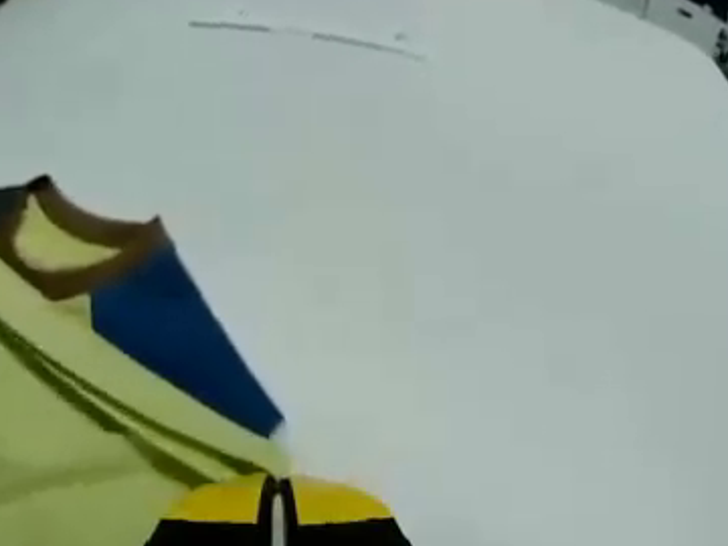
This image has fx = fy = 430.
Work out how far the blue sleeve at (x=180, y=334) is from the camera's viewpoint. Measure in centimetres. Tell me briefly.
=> The blue sleeve at (x=180, y=334) sits 16.6 cm from the camera.
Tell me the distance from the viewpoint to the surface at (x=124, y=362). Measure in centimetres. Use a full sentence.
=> The z-distance from the camera to the surface at (x=124, y=362) is 15.1 cm.
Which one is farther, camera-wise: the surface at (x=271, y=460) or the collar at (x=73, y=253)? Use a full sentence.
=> From the camera's viewpoint, the farther of the surface at (x=271, y=460) and the collar at (x=73, y=253) is the collar at (x=73, y=253).
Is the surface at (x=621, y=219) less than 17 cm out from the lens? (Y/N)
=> N.
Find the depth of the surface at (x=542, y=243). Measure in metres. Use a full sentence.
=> The surface at (x=542, y=243) appears at a camera distance of 0.210 m.
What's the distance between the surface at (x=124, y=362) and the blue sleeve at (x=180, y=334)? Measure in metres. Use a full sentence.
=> The estimated distance from the blue sleeve at (x=180, y=334) to the surface at (x=124, y=362) is 0.027 m.
